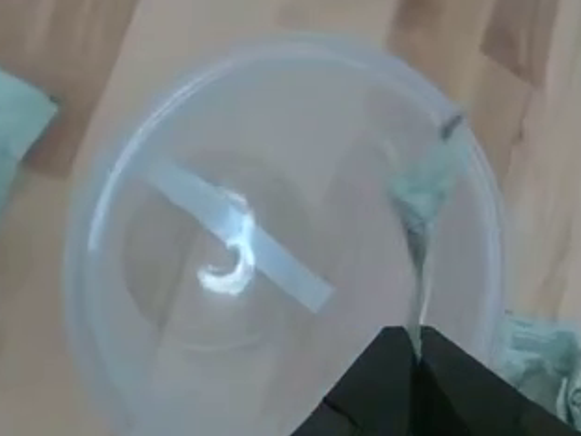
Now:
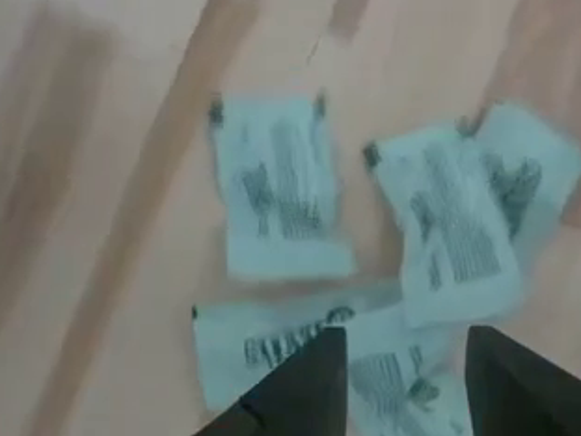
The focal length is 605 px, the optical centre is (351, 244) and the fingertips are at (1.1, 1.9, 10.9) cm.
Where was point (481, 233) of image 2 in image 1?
out of view
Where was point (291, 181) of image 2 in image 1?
out of view
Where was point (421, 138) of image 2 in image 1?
out of view
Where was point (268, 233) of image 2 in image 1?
out of view
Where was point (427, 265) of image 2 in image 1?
out of view
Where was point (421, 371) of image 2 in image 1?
out of view
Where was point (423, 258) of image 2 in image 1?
out of view
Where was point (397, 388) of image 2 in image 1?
out of view
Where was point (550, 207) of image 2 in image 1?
[7, 155]
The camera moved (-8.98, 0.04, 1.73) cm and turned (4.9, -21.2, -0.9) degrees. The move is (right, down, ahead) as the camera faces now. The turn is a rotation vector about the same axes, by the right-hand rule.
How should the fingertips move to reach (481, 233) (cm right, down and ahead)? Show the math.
Same point in image 1: out of view, so can't triangulate
Depth by eye ≈ 17.4 cm
Right of the camera = (x - centre x) * depth / focal length = (481 - 351) * 17.4 / 605 = 3.7 cm
Down from the camera = (y - centre y) * depth / focal length = (233 - 244) * 17.4 / 605 = -0.3 cm
From the fingertips = (right, down, depth) - fingertips = (3.7, -0.3, 17.4) - (1.1, 1.9, 10.9) = (2.6, -2.2, 6.5) cm
If I closed now, would that point be between the fingertips? no
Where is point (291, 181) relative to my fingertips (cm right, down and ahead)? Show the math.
Same point in image 1: out of view, so can't triangulate
Depth by eye ≈ 17.7 cm
Right of the camera = (x - centre x) * depth / focal length = (291 - 351) * 17.7 / 605 = -1.8 cm
Down from the camera = (y - centre y) * depth / focal length = (181 - 244) * 17.7 / 605 = -1.8 cm
From the fingertips = (right, down, depth) - fingertips = (-1.8, -1.8, 17.7) - (1.1, 1.9, 10.9) = (-2.9, -3.7, 6.8) cm
If I closed now, would that point be between the fingertips? no
